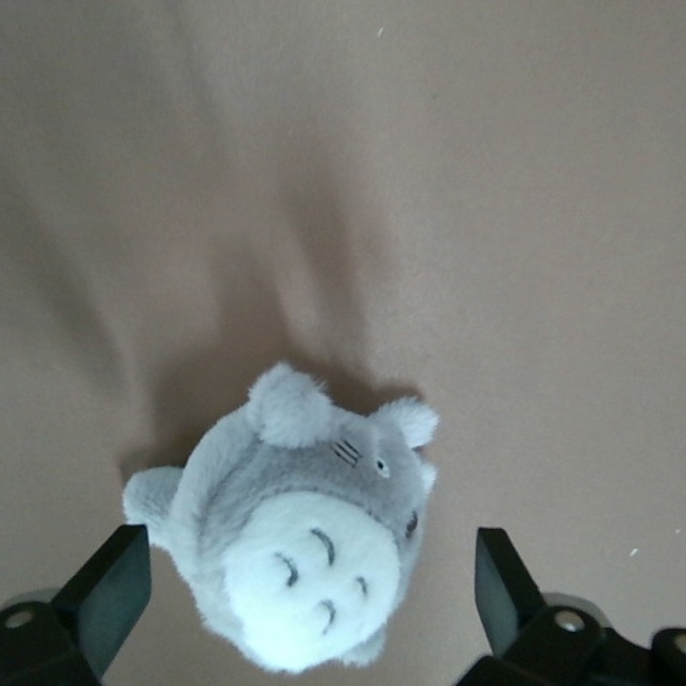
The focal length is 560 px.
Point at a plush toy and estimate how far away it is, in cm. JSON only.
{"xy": [290, 518], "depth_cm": 15.5}
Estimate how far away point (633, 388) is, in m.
0.24
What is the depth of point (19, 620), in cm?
10.5
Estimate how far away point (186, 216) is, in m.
0.18
